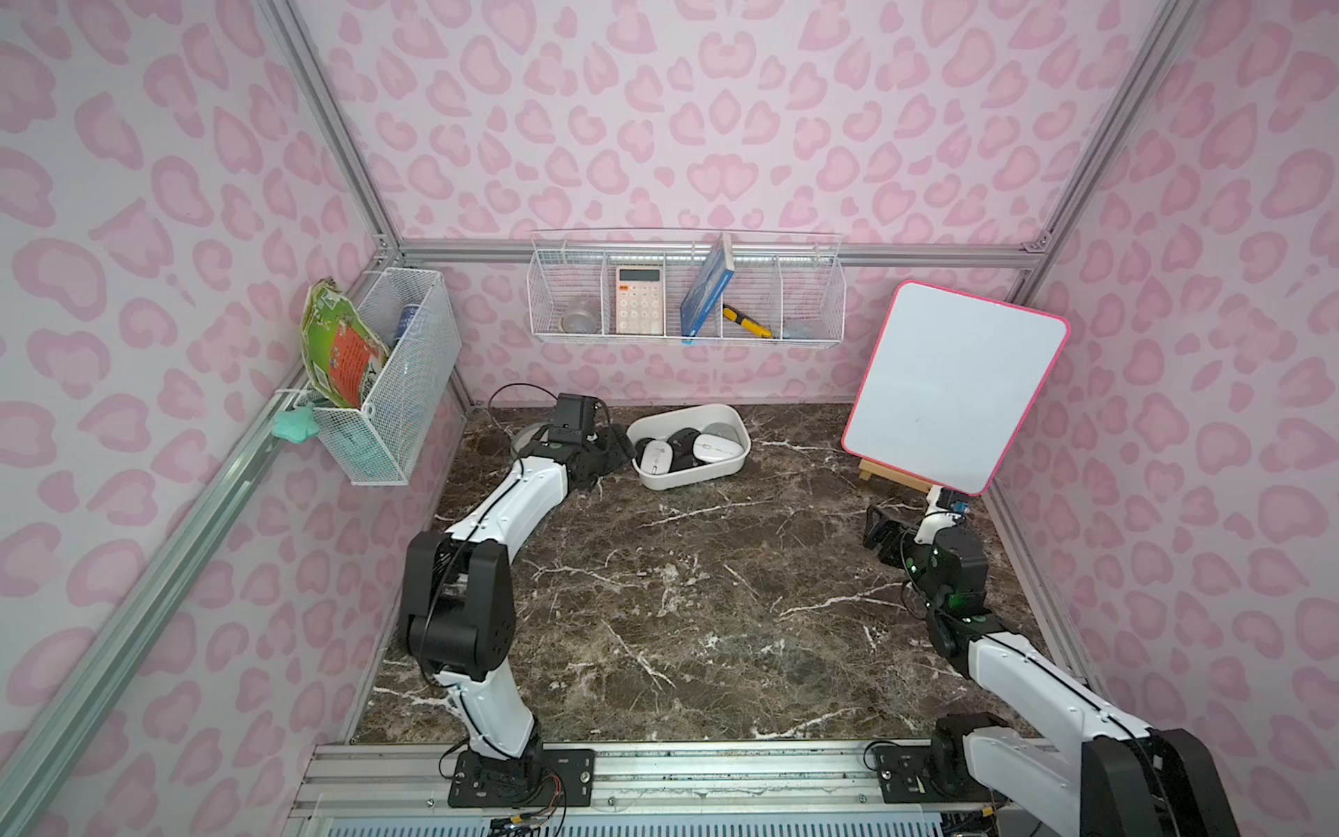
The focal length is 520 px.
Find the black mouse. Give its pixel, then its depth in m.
(681, 441), 1.114 m
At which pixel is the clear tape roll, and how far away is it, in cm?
(575, 321), 99.6 cm
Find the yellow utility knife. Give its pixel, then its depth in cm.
(745, 322), 99.6 cm
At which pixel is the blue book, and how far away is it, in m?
(708, 286), 0.907 m
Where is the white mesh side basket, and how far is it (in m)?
(382, 441), 0.744 m
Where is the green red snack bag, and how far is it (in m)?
(343, 355), 0.764 m
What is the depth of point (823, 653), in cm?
86.5
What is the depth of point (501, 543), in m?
0.516
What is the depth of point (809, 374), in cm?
122.0
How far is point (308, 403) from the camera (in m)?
0.667
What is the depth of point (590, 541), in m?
1.001
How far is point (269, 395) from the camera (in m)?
0.698
